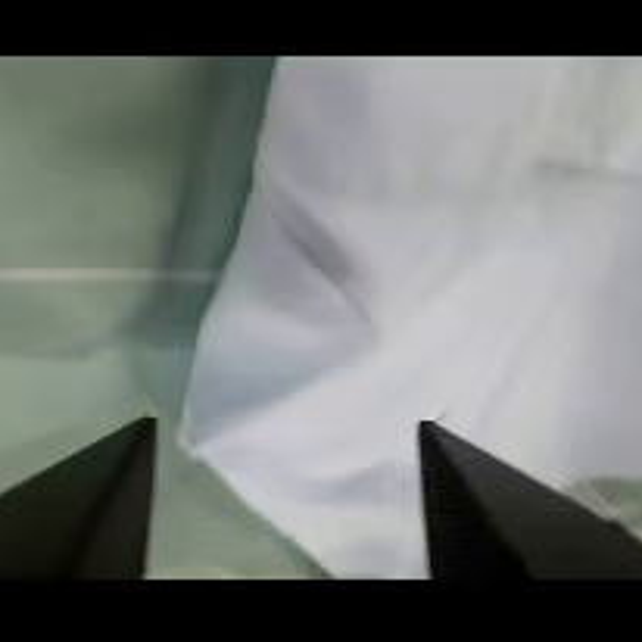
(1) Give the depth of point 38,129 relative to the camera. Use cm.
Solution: 14.2 centimetres
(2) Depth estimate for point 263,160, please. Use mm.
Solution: 164 millimetres
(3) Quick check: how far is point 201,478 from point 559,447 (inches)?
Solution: 5.4 inches
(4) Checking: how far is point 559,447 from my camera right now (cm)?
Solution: 27.8 centimetres
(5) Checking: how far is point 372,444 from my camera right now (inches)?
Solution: 9.0 inches
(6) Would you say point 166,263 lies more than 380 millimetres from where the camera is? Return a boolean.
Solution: false
